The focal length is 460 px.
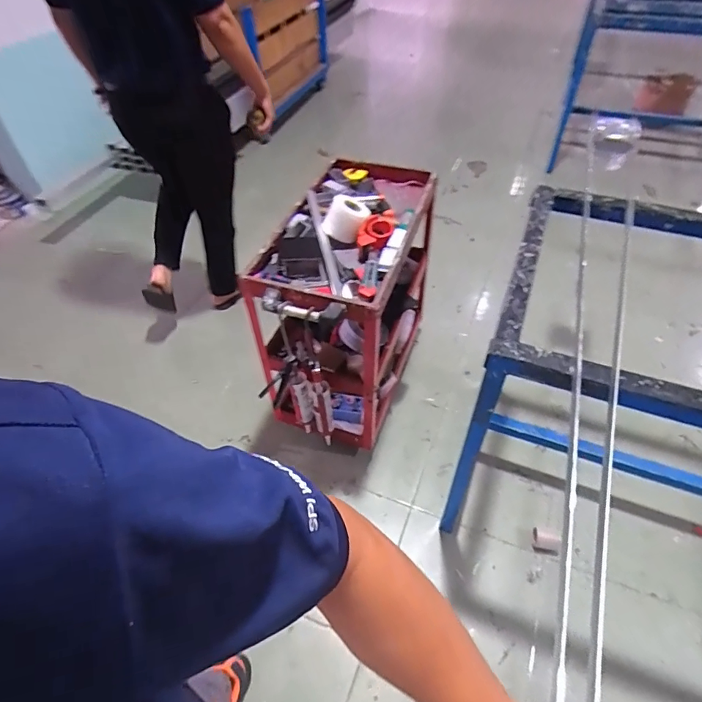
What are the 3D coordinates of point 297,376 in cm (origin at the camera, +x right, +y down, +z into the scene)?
(-15.0, 7.0, 128.0)

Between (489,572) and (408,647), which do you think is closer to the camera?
(408,647)

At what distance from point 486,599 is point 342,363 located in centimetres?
78.1

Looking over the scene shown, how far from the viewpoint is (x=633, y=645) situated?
120.6 cm

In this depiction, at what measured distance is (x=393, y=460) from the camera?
1640mm

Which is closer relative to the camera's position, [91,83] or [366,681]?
[366,681]

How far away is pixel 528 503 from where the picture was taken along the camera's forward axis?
1.463 m

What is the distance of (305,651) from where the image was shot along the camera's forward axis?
1191mm

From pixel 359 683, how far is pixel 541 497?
2.469ft

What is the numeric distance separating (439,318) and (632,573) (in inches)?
45.06

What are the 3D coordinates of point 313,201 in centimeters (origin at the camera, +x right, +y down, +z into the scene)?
(-11.6, -46.0, 141.6)

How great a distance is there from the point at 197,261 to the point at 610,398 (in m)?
2.132

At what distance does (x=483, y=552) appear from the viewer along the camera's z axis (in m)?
1.371

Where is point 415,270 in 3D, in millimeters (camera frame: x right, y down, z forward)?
(235, -296, 1685)

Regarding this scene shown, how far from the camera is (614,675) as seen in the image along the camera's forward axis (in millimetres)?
1162

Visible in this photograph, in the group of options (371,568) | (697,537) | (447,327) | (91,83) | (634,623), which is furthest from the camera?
(447,327)

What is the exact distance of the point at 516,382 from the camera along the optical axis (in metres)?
1.773

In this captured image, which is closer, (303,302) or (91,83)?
(303,302)

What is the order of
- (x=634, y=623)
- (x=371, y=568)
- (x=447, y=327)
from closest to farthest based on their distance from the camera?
(x=371, y=568) < (x=634, y=623) < (x=447, y=327)

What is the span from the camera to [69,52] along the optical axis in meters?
1.557

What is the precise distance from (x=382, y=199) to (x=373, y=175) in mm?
196

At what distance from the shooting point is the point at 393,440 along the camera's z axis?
5.540 feet

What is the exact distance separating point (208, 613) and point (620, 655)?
1.417m
